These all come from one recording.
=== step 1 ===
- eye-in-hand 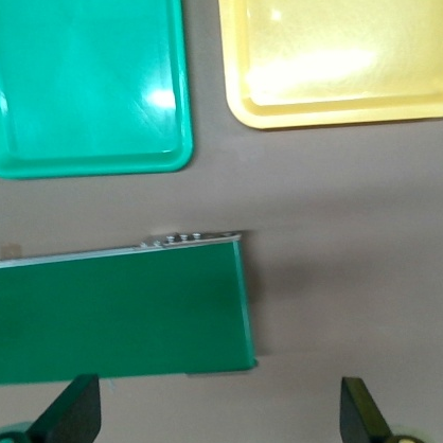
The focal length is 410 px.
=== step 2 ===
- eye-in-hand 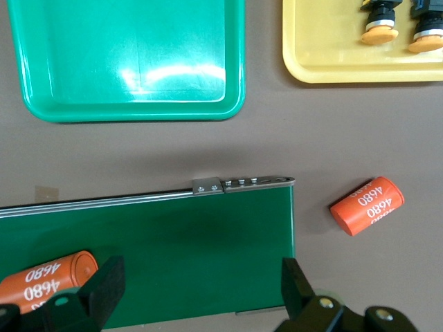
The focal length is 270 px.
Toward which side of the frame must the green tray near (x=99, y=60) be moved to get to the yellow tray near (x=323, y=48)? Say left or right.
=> right
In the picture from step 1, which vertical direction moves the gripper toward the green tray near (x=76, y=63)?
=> up
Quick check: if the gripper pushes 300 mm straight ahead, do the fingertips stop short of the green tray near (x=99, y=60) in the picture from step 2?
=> no
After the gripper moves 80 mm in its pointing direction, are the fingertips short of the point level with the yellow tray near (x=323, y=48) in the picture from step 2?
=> yes
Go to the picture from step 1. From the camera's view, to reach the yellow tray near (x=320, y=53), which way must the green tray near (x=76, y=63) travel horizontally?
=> right
